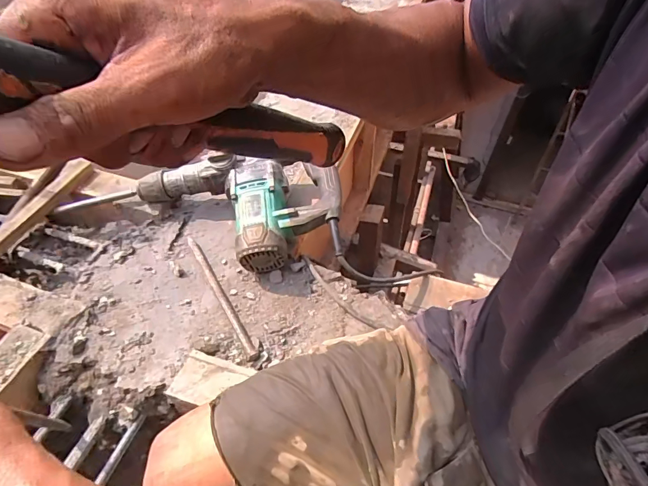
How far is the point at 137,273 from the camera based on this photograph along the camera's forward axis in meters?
0.69

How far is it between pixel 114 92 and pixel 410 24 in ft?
0.74

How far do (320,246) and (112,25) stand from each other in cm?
98.9

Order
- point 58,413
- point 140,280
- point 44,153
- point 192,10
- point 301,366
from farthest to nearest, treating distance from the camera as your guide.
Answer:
point 140,280 → point 58,413 → point 301,366 → point 192,10 → point 44,153

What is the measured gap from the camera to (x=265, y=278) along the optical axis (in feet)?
2.22

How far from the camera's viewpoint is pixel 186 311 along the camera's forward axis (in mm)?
639

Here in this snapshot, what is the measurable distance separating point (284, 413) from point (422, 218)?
2.37 meters

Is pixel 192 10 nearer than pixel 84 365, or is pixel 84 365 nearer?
pixel 192 10

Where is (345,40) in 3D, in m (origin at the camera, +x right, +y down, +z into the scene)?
(0.013, -0.121, 0.240)

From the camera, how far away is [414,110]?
0.33 meters

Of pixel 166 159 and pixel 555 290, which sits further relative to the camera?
pixel 555 290

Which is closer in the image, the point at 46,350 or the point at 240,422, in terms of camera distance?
the point at 240,422

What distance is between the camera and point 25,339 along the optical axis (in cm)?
58.8

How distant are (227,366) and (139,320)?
0.564 ft

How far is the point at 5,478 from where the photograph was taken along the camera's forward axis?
9.10 inches

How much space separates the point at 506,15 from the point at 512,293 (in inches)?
7.87

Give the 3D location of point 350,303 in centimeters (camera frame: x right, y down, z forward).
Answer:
(4.3, 9.6, 64.4)

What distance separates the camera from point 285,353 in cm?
59.3

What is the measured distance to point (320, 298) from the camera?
65.4cm

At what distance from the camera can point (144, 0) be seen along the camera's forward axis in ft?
0.53

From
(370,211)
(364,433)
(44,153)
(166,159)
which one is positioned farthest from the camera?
(370,211)

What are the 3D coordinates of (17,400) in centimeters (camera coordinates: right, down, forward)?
(-41.6, 21.5, 54.8)

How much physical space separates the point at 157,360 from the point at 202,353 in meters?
0.07
